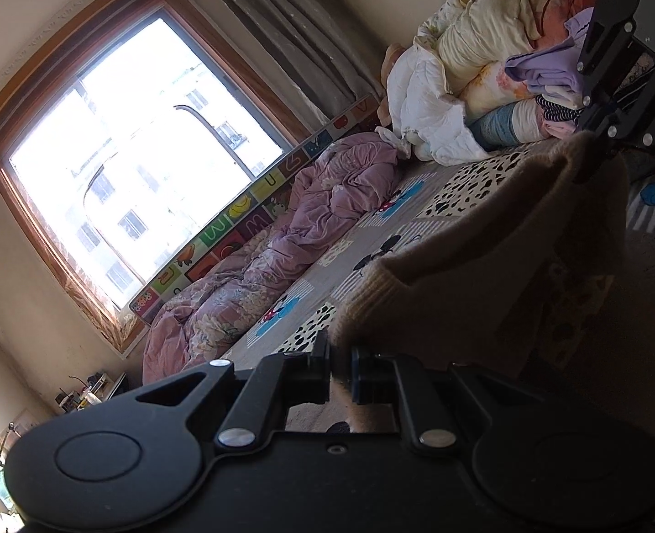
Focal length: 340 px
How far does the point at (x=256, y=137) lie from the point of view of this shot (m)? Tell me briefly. The range from the camera to the point at (x=256, y=137) is 1.73m.
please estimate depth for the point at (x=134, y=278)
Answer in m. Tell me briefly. Relative to the camera, the point at (x=134, y=278) sits at a depth of 1.56m.
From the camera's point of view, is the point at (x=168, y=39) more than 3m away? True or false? False
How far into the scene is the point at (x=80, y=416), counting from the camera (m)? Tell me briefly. Looking through the camera, the point at (x=80, y=416) is about 0.06m away.
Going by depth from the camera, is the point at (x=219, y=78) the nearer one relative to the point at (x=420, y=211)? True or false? False
